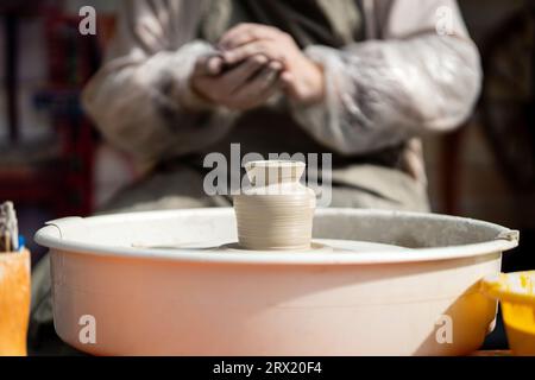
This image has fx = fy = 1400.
Depth to the potter's wheel at column 275, row 287, please. A rough figure will do.
1.6 m.
For this photo, is the spot at column 363, row 62 or the clay pot closer to the camera?
The clay pot.
How far off is the spot at column 414, row 317 from whoever took this picture? A rough figure will do.
1.6 m.
How far away from the viewer does the spot at column 255, row 278 sit? A rough figure will do.
1.6 m.
depth from camera for the spot at column 260, row 191
A rough figure will do.
1.8 m.
